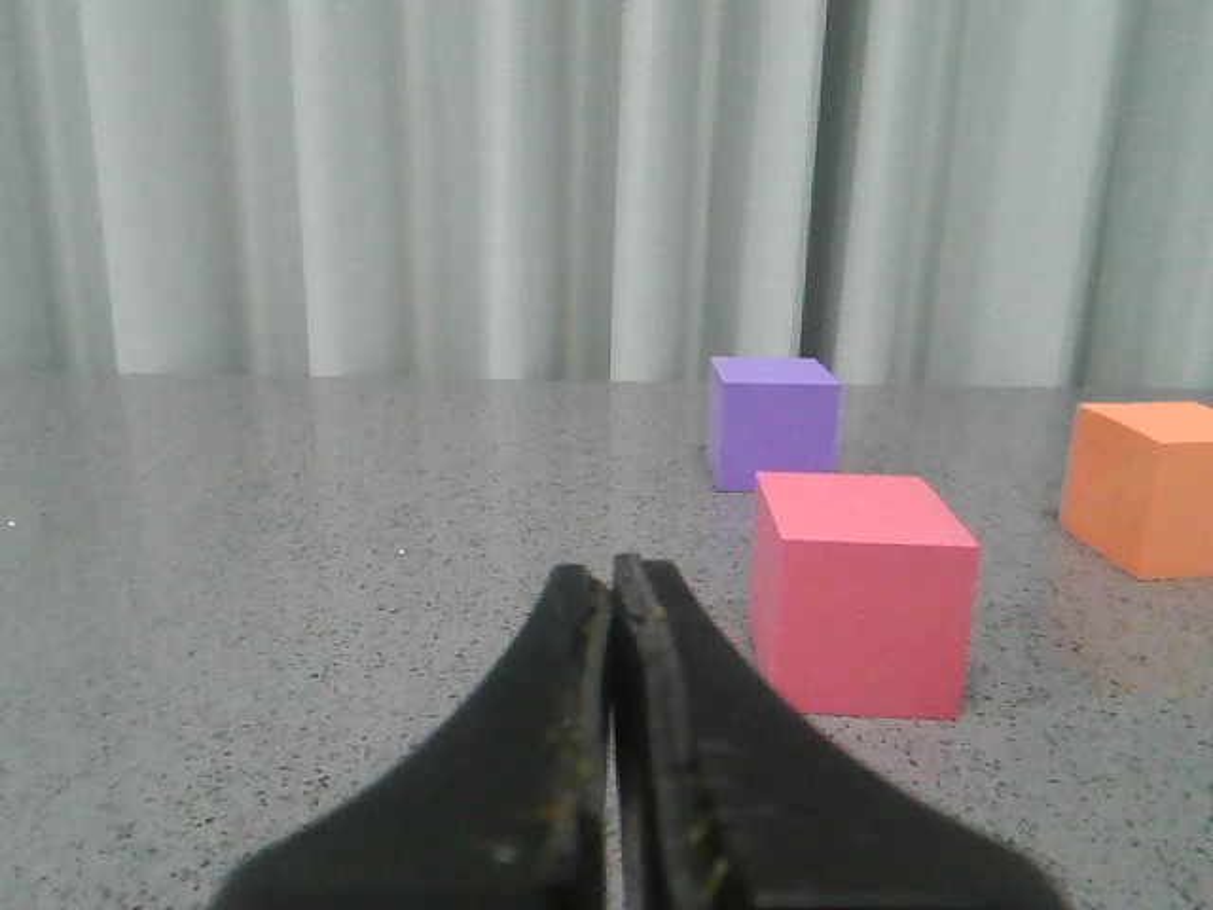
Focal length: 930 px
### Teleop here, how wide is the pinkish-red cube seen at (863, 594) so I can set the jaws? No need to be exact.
Just about 7 cm.

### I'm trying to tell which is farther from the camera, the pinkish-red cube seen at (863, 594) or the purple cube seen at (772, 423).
the purple cube

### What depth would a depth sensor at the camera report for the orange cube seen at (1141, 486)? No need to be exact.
Roughly 40 cm.

